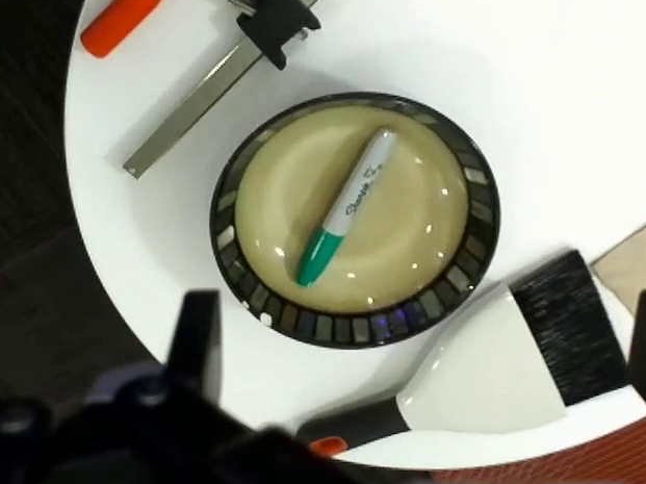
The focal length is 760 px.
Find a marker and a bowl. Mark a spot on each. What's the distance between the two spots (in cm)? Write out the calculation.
Marker: pixel (349, 205), depth ≈ 53.3 cm
Bowl: pixel (486, 219), depth ≈ 53.5 cm
Gap in the image plane ≈ 9.7 cm
Depth gap = 53.5 - 53.3 = 0.2 cm
Distance = √(gap in the image plane² + depth gap²) = √(9.7² + 0.2²) = 9.7 cm
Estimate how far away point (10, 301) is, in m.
1.449
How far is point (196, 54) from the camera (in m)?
0.520
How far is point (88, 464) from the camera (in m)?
0.111
